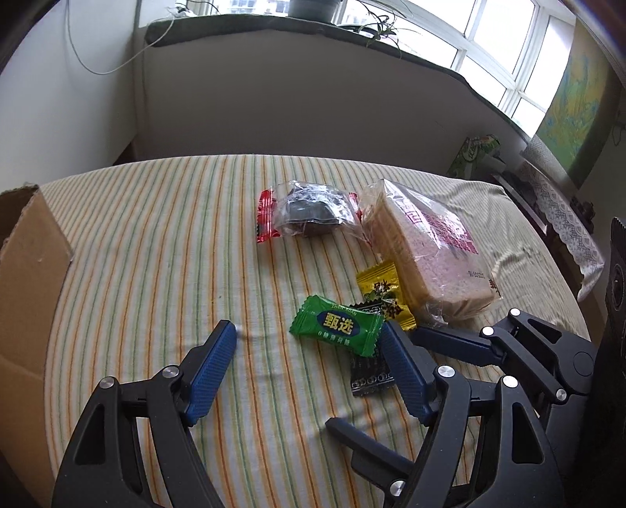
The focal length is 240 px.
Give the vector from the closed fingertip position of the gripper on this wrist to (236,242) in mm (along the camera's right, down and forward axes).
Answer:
(-48, -47, 23)

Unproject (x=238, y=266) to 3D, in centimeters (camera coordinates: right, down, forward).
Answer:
(-4.3, 0.4, 14.3)

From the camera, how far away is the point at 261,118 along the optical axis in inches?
21.17

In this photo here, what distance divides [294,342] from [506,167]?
1227 mm

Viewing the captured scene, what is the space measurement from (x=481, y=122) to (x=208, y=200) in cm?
97.5

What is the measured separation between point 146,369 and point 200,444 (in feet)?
0.151

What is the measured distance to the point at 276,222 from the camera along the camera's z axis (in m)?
0.148

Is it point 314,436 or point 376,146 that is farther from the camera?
point 376,146

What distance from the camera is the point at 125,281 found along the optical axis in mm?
117

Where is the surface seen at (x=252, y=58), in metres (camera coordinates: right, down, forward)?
(-0.130, -0.470, 0.402)

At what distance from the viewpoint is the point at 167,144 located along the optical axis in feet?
1.724

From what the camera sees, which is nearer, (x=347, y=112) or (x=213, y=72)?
(x=213, y=72)

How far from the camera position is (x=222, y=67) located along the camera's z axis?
402 mm

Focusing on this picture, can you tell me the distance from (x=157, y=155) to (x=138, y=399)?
0.707 meters

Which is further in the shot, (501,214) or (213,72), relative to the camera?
(213,72)

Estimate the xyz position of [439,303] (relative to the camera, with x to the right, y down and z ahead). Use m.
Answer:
(0.072, 0.024, 0.117)

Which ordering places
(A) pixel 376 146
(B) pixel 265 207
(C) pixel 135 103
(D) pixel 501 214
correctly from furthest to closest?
1. (A) pixel 376 146
2. (C) pixel 135 103
3. (D) pixel 501 214
4. (B) pixel 265 207

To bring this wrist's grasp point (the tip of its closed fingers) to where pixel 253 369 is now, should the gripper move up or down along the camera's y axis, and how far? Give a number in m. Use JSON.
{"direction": "down", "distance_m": 0.019}

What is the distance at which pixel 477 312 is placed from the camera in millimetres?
133

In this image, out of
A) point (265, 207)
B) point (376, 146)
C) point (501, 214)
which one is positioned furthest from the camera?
point (376, 146)

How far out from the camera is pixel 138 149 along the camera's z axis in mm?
506

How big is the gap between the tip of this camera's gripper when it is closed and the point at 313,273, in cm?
3.4

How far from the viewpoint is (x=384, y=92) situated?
52.2cm

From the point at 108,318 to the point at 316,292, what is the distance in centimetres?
12.9

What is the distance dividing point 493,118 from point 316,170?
36.22 inches

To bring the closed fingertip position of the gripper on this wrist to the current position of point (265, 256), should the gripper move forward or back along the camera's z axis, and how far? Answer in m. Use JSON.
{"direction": "forward", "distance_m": 0.022}

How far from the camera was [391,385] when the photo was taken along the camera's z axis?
0.371ft
